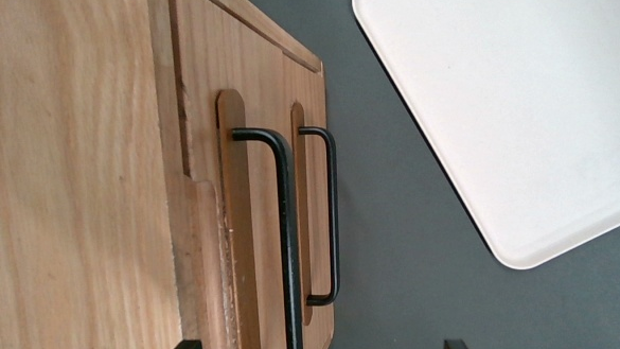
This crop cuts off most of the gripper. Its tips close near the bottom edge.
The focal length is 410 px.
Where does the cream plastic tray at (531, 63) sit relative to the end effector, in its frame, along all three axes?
It needs 8.3 inches to the right, 6.7 inches up and 12.2 inches forward.
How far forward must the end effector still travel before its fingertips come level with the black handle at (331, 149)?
8.6 inches in the pointing direction.
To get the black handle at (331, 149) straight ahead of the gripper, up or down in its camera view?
Up, in its own frame.
